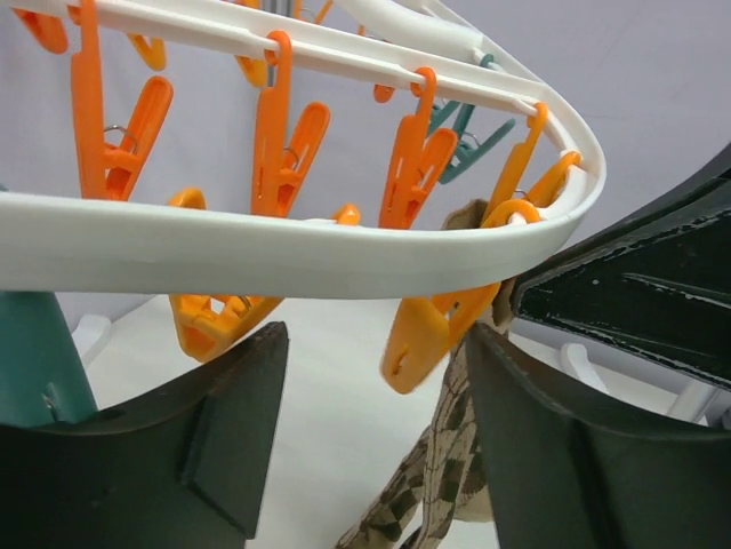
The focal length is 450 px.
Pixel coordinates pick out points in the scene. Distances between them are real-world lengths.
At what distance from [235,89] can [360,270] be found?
1.995 feet

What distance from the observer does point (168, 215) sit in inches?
2.77

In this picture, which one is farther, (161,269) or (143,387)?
(143,387)

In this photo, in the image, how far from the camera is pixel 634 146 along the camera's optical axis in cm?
51.1

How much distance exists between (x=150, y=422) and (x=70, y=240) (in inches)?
1.19

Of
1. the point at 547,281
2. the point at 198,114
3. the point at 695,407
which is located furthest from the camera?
the point at 198,114

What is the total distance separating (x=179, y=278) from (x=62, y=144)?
0.44 metres

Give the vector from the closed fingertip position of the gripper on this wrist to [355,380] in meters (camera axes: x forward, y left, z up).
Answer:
(0.371, 0.019, -0.103)

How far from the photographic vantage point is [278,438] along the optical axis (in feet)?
1.44

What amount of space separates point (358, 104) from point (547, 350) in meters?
0.44

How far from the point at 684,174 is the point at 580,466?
1.841 ft

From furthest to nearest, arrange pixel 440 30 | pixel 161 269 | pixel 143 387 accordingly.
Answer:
1. pixel 143 387
2. pixel 440 30
3. pixel 161 269

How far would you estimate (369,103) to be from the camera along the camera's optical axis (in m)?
0.62

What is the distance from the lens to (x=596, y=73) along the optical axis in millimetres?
497

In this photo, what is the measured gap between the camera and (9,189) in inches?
15.18

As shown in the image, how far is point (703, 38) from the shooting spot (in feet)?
1.47

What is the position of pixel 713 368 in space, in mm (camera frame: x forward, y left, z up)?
(135, -105, -29)

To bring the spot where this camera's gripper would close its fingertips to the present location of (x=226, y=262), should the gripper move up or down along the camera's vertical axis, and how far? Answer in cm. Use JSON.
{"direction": "up", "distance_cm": 2.1}

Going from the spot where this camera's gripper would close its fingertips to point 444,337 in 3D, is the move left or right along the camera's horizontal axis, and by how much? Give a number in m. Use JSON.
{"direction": "right", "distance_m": 0.023}

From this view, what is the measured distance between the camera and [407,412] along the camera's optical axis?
491mm

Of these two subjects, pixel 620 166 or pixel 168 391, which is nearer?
pixel 168 391

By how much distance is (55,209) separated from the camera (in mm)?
64

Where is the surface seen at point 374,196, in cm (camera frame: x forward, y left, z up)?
(68.2, -0.4, 12.1)

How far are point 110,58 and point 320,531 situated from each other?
469 mm

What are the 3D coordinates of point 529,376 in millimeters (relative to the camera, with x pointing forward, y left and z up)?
(96, -34, -22)

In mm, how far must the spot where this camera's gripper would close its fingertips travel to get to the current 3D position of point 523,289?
53
